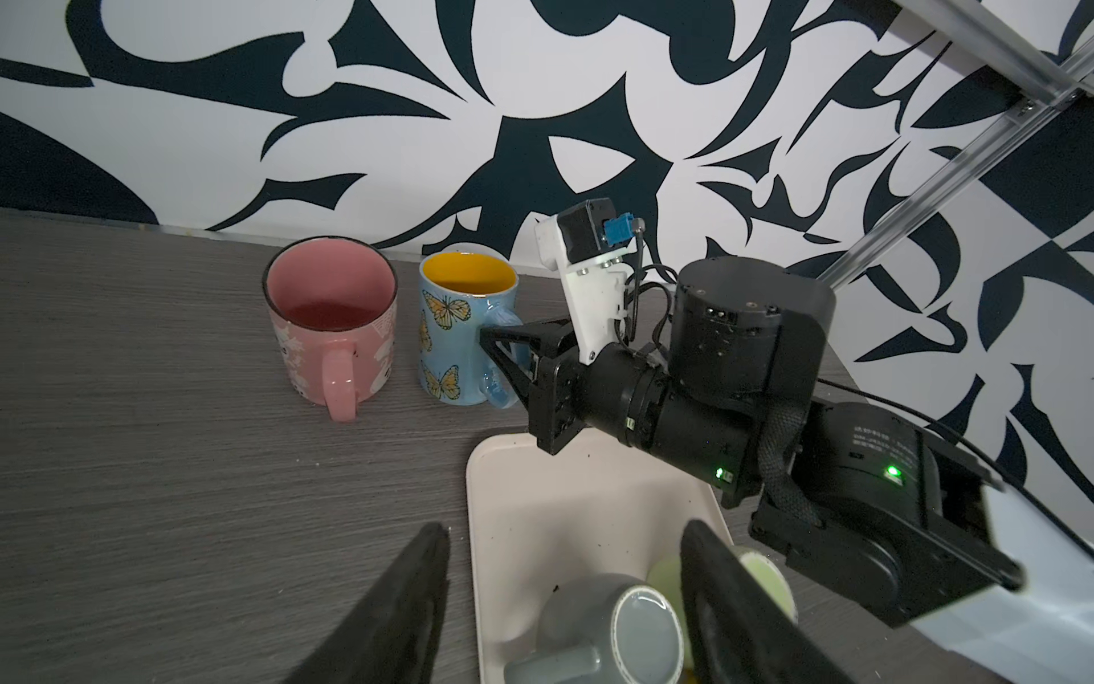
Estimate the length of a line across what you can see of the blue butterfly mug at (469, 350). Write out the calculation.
True size ≈ 12.6 cm
Edge pixels: (469, 252), (470, 404)
Apparent size = √((470 - 469)² + (404 - 252)²) = 152 px
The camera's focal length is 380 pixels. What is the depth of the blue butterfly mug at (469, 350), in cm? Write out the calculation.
Distance from the camera = focal length · true size / apparent size = 380 · 12.6 / 152 = 31.5 cm
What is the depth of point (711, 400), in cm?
19.0
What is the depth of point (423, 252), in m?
0.504
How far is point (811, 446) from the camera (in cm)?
19.1
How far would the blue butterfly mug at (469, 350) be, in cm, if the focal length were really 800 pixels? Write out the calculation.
Distance from the camera = focal length · true size / apparent size = 800 · 12.6 / 152 = 66.3 cm
